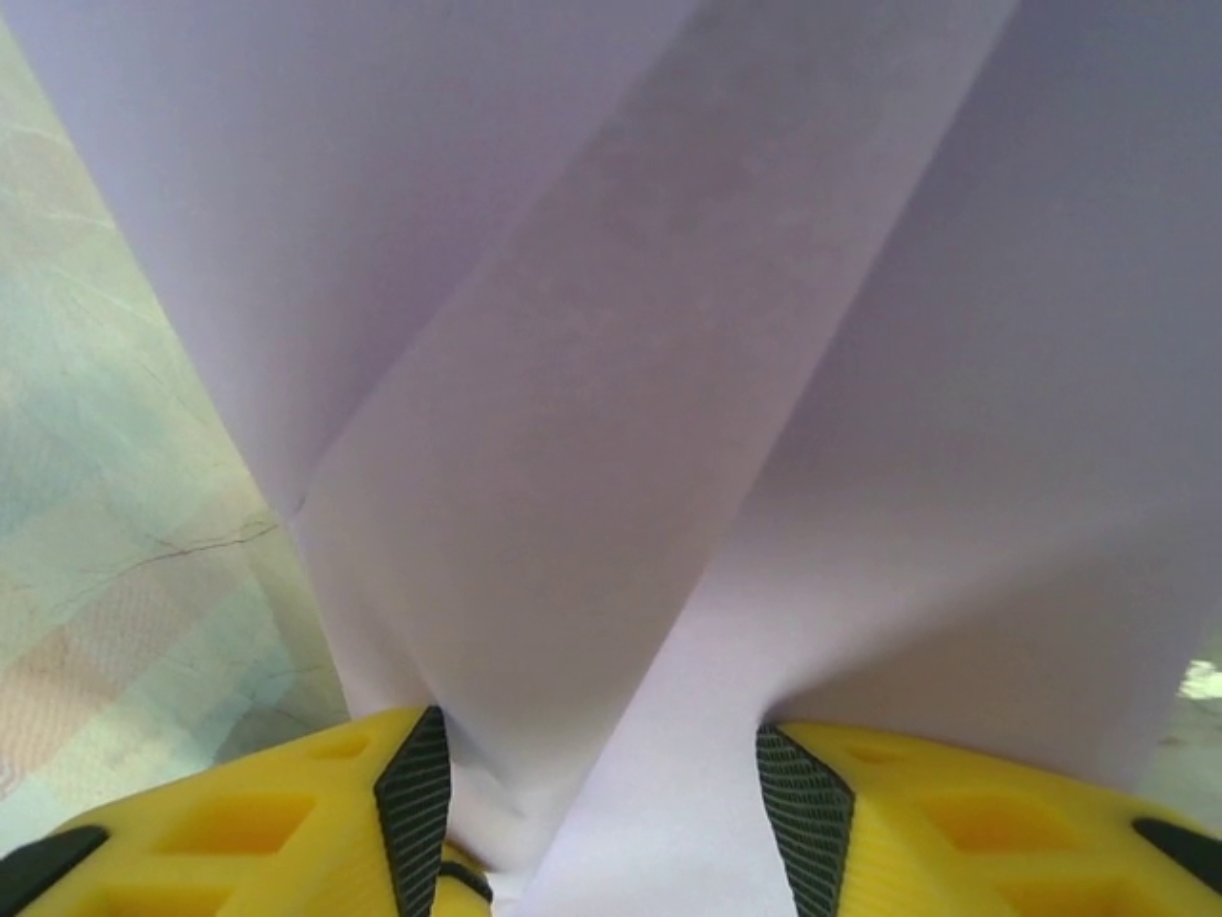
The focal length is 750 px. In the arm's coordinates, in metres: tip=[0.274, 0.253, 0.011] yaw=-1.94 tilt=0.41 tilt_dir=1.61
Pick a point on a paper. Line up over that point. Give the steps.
Paper: pixel (969, 545)
Spot straight below the gripper: (621, 727)
Gap right in the image: about 0.030 m
Gap up in the image: about 0.042 m
Image right, in the arm's axes = (cos(yaw), sin(yaw)) = (cos(-1.94), sin(-1.94)) = (-0.361, -0.933)
Image up, in the arm's axes = (-sin(yaw), cos(yaw)) = (0.933, -0.361)
Move = gap right * image right + gap up * image up = 0.030 * (-0.361, -0.933) + 0.042 * (0.933, -0.361) = (0.028, -0.043) m
Target = tip + move = (0.274, 0.253) + (0.028, -0.043) = (0.302, 0.210) m
Distance to move = sqrt(0.028^2 + (-0.043)^2) = 0.051 m
Lined up before moving (within 0.02 m)? 0.051 >= 0.02, so no
